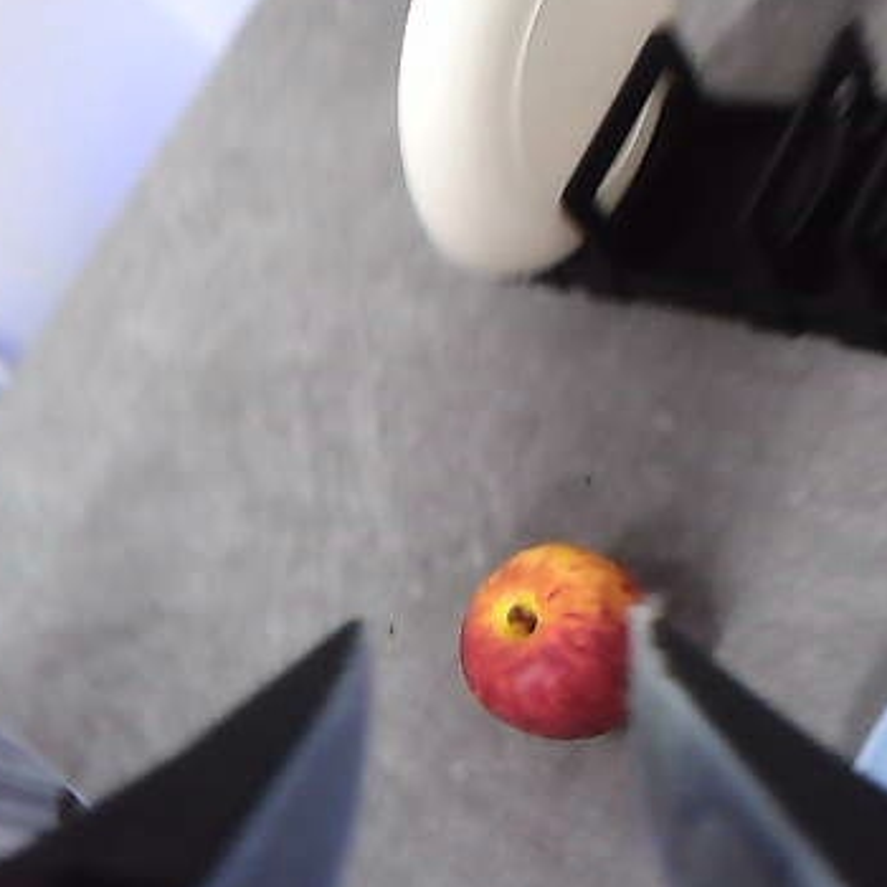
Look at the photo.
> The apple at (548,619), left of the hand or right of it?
Aligning the TCP with the apple at (548,619) requires a shift to the right.
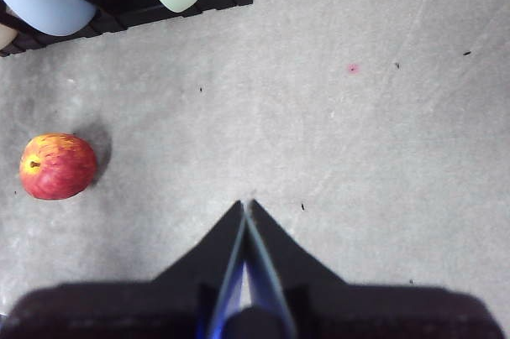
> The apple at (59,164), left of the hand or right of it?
Aligning the TCP with the apple at (59,164) requires a shift to the left.
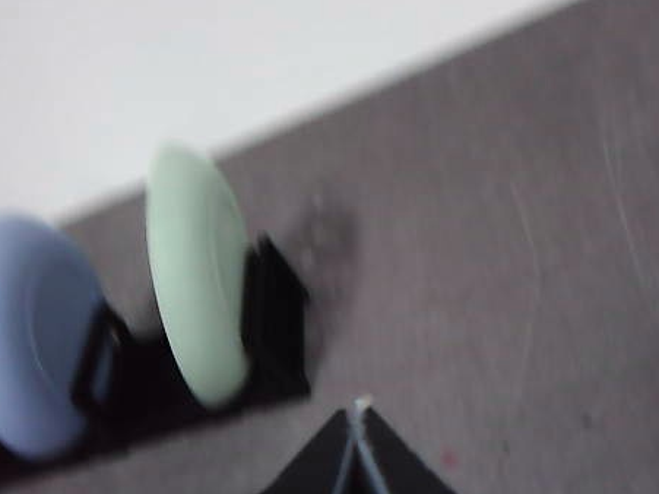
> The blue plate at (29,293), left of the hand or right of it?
Aligning the TCP with the blue plate at (29,293) requires a shift to the left.
